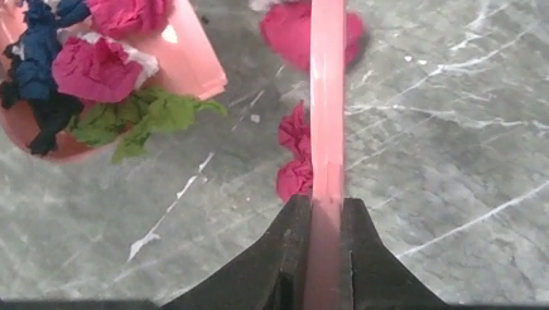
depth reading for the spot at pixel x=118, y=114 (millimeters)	317
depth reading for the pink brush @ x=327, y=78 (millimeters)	153
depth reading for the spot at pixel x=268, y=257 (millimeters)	101
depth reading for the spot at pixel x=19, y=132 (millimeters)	336
